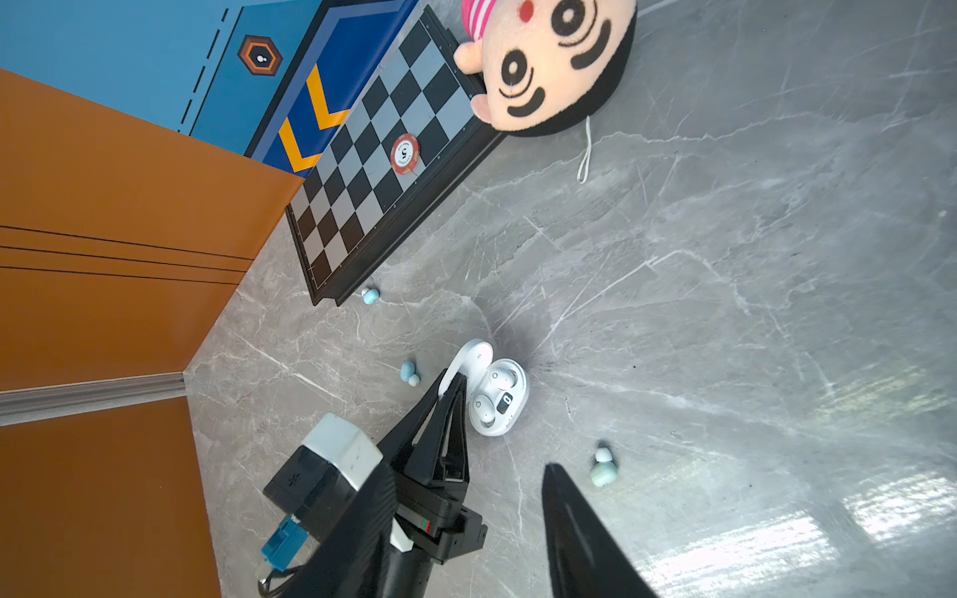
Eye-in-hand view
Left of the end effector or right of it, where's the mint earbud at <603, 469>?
right
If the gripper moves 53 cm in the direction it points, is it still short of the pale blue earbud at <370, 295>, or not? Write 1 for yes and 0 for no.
0
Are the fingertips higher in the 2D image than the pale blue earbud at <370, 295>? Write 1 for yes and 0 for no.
0
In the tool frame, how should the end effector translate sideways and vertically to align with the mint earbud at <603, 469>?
10.8 cm to the right, 14.6 cm down
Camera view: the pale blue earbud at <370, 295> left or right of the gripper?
left
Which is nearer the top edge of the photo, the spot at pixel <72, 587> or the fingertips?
the fingertips
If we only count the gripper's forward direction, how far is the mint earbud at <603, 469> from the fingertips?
11.1 cm
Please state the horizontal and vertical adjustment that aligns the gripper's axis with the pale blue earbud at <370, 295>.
11.7 cm to the left, 10.8 cm down
